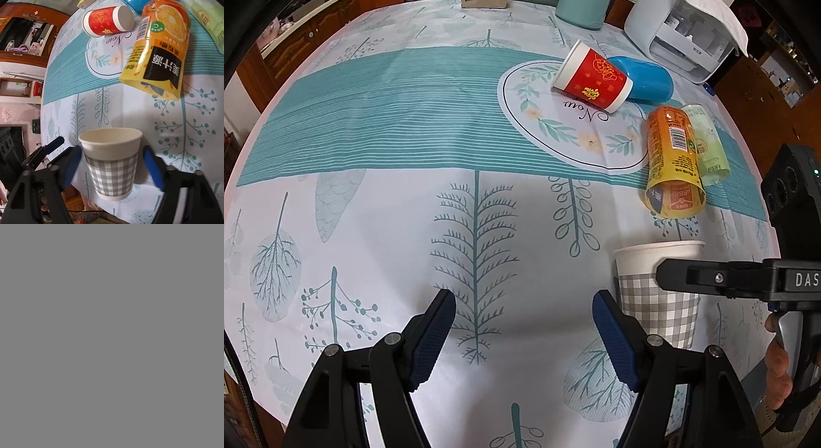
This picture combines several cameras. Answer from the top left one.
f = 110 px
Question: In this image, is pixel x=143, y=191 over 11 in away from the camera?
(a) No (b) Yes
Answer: a

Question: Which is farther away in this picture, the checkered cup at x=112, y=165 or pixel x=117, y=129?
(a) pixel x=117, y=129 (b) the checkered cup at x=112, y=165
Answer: a

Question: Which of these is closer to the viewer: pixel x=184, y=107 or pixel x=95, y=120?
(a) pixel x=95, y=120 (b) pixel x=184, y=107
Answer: b

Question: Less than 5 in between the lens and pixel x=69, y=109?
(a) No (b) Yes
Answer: a

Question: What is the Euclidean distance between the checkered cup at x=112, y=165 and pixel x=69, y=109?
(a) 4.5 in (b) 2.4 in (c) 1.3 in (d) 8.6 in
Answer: d

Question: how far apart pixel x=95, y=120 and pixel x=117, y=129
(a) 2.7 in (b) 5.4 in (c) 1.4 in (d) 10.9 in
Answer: a

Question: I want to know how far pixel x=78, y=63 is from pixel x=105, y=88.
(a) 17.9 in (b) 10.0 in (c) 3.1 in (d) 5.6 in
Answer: d

